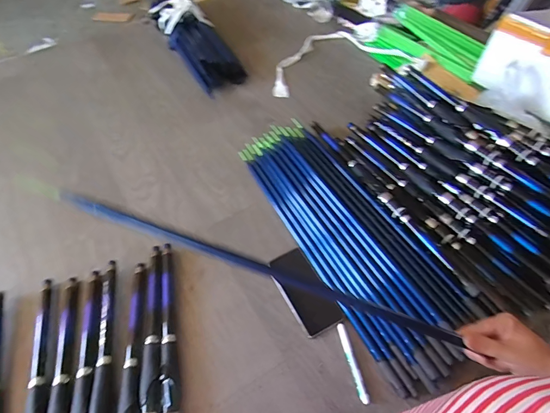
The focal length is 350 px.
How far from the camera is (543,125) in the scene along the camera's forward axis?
0.797 metres

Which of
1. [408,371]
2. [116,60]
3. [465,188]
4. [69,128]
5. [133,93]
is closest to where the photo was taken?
[408,371]

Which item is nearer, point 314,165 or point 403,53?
point 314,165

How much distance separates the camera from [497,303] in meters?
0.589

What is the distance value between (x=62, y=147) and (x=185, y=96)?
1.135ft

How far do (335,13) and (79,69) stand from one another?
899 millimetres

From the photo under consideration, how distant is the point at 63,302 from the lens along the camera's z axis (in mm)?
635

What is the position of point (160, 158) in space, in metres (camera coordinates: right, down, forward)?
(-0.285, -0.118, 0.858)

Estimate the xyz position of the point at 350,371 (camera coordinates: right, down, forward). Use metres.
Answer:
(0.119, 0.261, 0.550)

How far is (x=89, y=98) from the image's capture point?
1017 mm

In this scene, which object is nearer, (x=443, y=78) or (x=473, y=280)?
(x=473, y=280)

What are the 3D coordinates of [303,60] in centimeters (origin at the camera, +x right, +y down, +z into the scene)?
(9.0, -45.6, 108.7)

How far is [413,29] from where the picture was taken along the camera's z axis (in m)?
1.143

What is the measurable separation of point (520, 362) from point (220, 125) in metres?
0.777

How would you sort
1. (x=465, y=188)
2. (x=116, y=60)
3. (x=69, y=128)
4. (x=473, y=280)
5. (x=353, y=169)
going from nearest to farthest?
(x=473, y=280)
(x=465, y=188)
(x=353, y=169)
(x=69, y=128)
(x=116, y=60)

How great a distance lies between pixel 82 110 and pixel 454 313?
40.65 inches

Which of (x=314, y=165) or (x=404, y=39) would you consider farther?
(x=404, y=39)

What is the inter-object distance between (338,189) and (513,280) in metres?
0.356

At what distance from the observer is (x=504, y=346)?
0.417 meters

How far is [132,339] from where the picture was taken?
578mm

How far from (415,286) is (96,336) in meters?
0.551

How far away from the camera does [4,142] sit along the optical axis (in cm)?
92.4

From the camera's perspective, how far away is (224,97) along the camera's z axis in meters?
0.992
